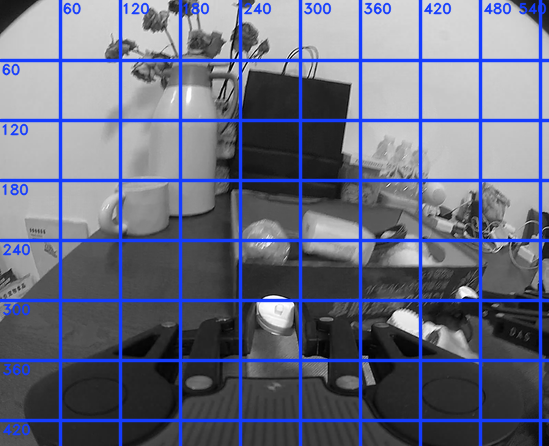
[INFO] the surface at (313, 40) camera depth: 53.7 cm
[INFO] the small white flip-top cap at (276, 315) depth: 14.3 cm
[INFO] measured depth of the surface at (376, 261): 34.2 cm
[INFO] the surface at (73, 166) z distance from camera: 65.1 cm
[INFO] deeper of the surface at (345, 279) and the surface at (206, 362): the surface at (345, 279)
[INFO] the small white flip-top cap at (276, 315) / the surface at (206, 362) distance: 7.7 cm
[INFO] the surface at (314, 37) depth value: 53.2 cm
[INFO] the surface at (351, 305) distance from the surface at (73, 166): 94.7 cm
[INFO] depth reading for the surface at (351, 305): 23.1 cm
